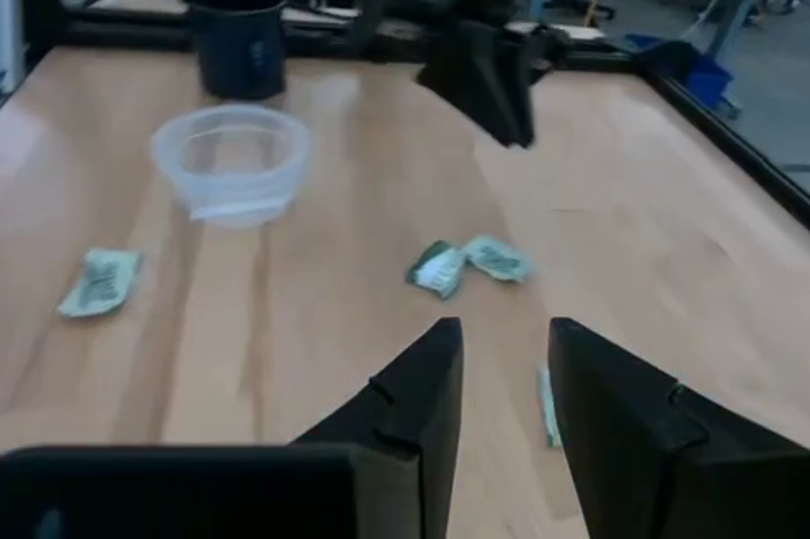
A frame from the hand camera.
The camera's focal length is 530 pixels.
(1) How big is the sideways gap from the hand to the pale green packet at x=98, y=294, and which way?
1: left: 23 centimetres
2: right: 23 centimetres
Solution: 1
(2) Is the pale green packet at x=98, y=294 beyond where the jaws end up after a 41 centimetres advance along their pointing direction?
1: No
2: Yes
Solution: 1
